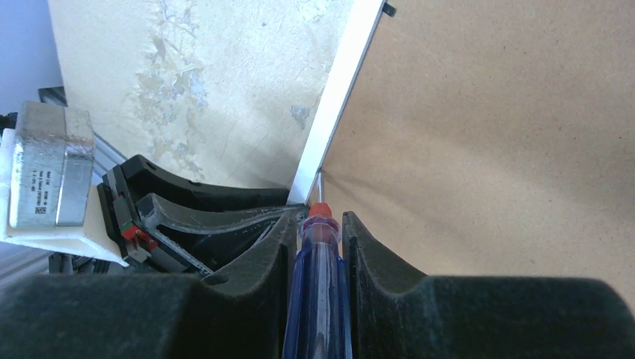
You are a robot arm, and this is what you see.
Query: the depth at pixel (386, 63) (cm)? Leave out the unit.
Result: 18.7
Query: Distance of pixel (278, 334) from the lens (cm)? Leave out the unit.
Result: 8.3
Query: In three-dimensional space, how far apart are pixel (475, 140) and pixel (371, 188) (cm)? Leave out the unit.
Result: 7.3
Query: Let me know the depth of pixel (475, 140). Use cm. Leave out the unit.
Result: 17.4
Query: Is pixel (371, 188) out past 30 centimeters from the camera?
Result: No.
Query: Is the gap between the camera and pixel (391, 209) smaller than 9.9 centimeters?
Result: No.
